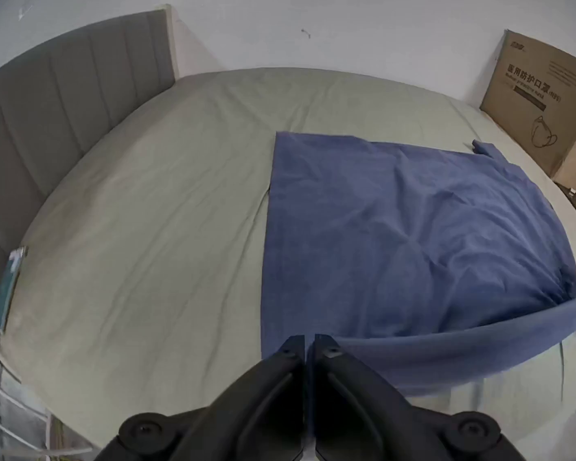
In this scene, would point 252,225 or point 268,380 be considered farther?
point 252,225

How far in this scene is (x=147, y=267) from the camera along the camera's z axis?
23.3cm

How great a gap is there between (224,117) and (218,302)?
427 millimetres

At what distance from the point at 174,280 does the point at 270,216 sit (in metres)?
0.132

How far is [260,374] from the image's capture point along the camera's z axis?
7.4 cm

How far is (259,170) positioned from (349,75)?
0.754m

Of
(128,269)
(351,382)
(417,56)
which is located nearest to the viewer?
(351,382)

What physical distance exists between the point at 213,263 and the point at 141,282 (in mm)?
88

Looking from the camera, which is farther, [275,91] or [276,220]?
[275,91]

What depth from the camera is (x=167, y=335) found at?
185mm

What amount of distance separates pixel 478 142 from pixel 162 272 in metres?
0.697

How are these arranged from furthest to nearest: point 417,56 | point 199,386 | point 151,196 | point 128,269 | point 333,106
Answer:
point 417,56 > point 333,106 > point 151,196 > point 128,269 > point 199,386

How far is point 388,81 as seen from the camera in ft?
2.623

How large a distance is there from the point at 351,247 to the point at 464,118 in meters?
0.794

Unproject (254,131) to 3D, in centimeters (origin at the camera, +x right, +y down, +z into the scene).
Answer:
(-6.7, -19.1, 42.2)

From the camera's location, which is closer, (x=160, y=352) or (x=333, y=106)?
(x=160, y=352)

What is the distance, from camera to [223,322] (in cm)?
19.6

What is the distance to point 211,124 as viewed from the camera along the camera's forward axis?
1.489ft

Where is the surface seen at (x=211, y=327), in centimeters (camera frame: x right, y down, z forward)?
(-7.1, 8.7, 19.2)

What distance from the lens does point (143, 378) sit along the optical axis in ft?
0.511

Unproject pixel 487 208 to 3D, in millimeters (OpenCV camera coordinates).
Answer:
(325, -41, 284)

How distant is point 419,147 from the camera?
38.8cm

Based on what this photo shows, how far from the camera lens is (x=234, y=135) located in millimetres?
416
